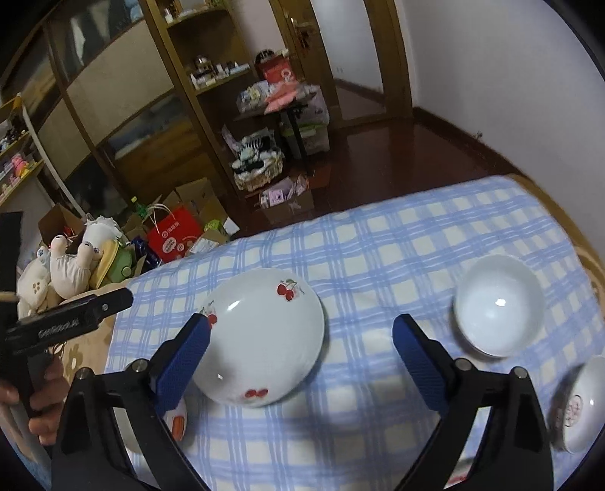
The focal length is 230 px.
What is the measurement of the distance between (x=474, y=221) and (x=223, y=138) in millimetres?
1258

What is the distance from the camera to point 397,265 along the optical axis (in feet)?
0.928

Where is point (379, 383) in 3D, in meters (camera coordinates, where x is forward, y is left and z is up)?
(0.194, -0.076, -0.132)

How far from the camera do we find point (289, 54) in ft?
3.828

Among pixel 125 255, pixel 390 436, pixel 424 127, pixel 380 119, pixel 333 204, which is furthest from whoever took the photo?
pixel 380 119

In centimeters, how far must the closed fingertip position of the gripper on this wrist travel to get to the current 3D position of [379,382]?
13.8

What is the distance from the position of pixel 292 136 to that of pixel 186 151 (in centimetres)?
64.5

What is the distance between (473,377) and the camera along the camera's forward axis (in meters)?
0.055

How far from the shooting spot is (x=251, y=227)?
1.136 meters

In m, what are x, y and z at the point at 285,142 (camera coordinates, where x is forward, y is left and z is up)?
(1.377, 0.105, 0.690)

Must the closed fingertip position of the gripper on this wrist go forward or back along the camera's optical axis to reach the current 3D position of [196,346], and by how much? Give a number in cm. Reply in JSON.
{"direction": "back", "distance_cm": 4.1}

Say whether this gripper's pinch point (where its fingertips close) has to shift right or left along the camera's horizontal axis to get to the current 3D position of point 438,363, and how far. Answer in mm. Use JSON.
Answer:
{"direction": "right", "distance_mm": 48}

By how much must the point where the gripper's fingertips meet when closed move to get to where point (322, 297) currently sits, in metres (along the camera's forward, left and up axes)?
(0.157, -0.024, -0.021)

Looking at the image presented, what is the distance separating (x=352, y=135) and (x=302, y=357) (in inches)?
68.14

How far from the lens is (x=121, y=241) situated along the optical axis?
2.525ft

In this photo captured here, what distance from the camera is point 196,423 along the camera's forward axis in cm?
21.2

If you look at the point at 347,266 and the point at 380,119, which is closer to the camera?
the point at 347,266

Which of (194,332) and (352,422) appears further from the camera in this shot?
(352,422)

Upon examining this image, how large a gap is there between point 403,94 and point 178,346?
2.142m

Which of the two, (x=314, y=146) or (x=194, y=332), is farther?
(x=314, y=146)

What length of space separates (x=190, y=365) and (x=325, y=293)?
220 millimetres

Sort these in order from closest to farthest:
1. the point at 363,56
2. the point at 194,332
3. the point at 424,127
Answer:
the point at 194,332 → the point at 363,56 → the point at 424,127

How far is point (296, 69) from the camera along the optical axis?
4.177ft

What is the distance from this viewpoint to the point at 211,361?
0.874 ft

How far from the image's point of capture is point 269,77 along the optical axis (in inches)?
46.99

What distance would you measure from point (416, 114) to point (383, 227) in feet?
6.340

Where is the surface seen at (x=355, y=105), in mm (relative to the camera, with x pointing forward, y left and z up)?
(1604, -436, 1180)
